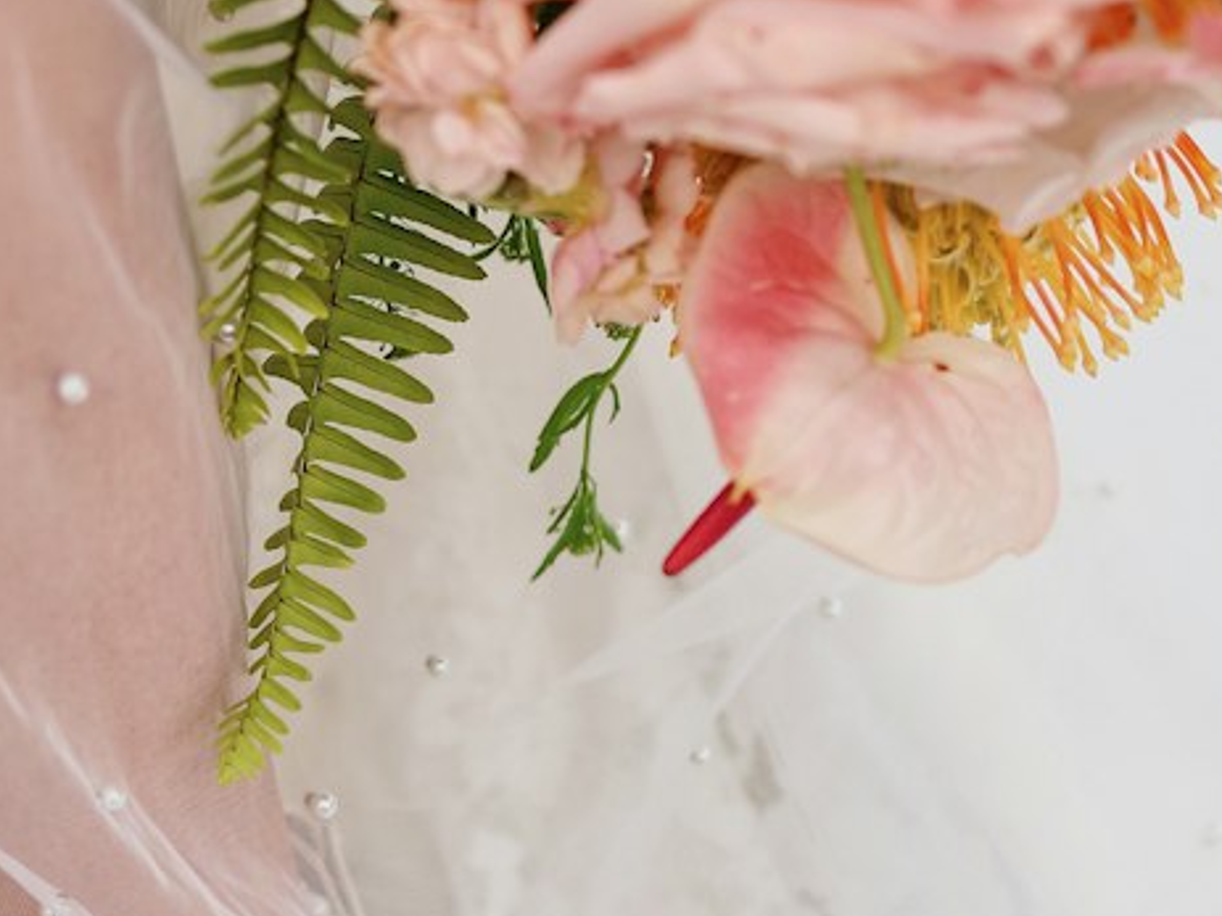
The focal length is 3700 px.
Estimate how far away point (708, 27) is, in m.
0.394
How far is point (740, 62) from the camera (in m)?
0.393
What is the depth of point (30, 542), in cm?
51.9
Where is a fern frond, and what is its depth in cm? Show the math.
Location: (339, 389)
Opposite edges: (259, 769), (362, 104)
Span in the image = sqrt((362 - 259)^2 + (769 - 104)^2) = 673 px
Physical span ≈ 9.1 cm
Distance = focal length * physical span / span in the image = 3700 * 9.1 / 673 = 50.0 cm
